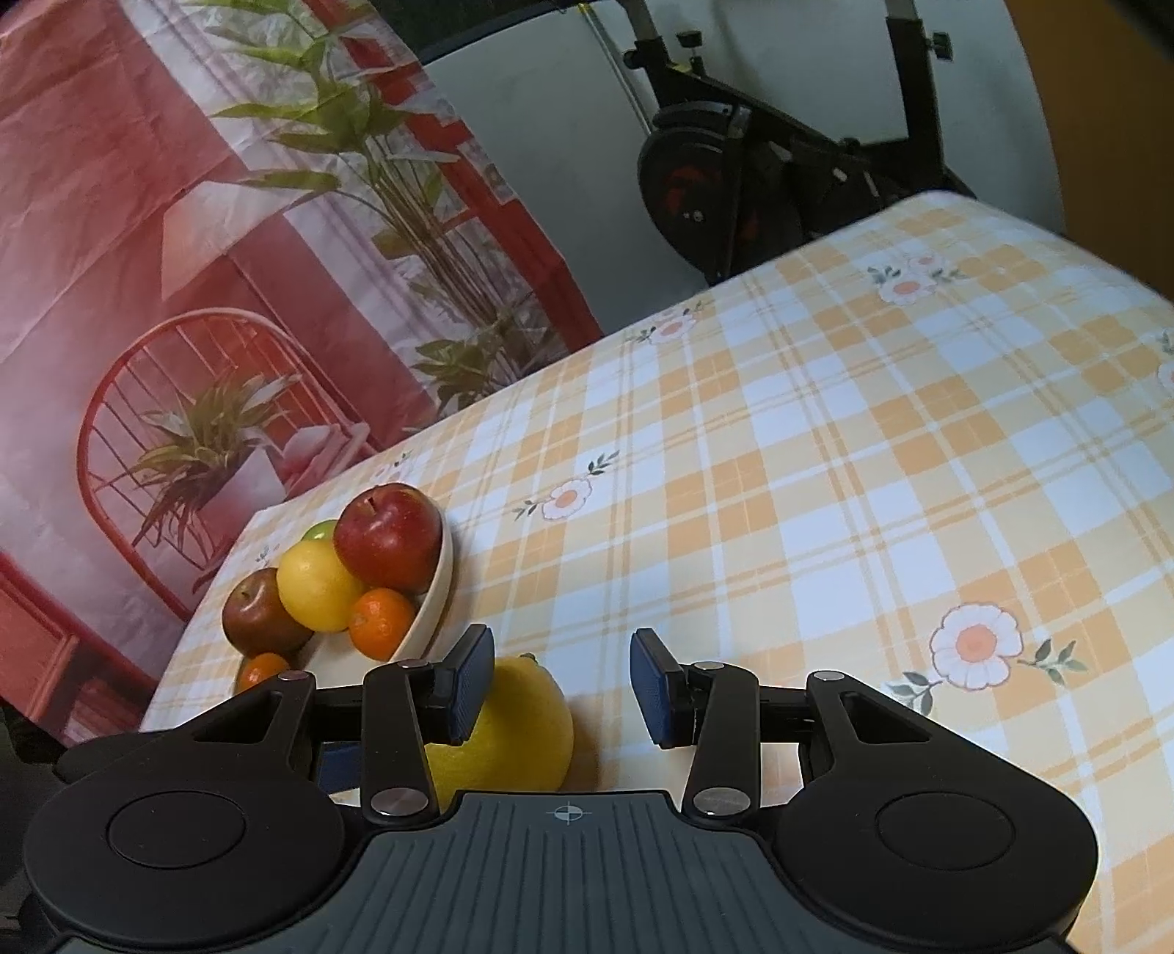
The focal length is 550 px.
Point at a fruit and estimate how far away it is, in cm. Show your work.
Position in the image: (389, 531)
Endpoints: (377, 586), (399, 483)
Size in the image = sqrt((399 - 377)**2 + (586 - 483)**2) = 105 px
Actual size ~ 5.7 cm
Distance from the camera = focal length * actual size / size in the image = 550 * 5.7 / 105 = 29.9 cm
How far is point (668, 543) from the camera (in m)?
0.233
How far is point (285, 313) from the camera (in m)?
0.699
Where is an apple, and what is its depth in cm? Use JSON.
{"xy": [254, 621], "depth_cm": 30.8}
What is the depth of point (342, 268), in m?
0.742
